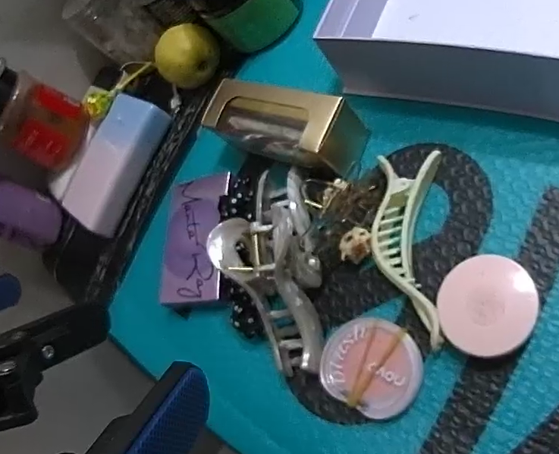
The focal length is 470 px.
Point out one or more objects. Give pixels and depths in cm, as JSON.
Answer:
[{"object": "purple palette", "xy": [195, 249], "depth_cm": 31.2}, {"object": "green-lidded jar", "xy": [252, 2], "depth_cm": 32.8}, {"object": "yellow fruit", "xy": [187, 55], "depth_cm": 36.4}, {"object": "pink compact", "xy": [487, 306], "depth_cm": 20.1}, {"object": "gold box", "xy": [290, 124], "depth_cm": 27.0}, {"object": "blush compact", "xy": [371, 370], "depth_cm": 23.0}]

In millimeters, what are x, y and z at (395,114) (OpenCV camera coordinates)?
(72, -72, 285)

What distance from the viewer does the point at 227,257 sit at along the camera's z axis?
0.817 feet

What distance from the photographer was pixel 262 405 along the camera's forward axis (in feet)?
0.879

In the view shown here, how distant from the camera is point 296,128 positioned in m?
0.267

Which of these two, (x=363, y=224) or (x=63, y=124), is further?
(x=63, y=124)

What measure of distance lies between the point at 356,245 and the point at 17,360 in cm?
18.0

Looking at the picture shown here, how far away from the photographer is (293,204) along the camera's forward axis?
0.275 metres

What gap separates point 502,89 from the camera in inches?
8.95

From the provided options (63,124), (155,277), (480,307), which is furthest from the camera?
(63,124)

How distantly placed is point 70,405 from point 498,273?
0.576 meters

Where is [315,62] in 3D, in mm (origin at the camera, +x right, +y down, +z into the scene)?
(23, -122, 335)

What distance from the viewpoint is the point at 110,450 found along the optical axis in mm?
79

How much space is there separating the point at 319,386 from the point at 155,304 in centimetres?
14.8

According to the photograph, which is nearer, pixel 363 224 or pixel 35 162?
pixel 363 224

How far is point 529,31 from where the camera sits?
0.826ft

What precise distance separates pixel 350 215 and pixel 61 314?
0.538ft

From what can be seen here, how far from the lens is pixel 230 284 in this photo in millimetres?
296
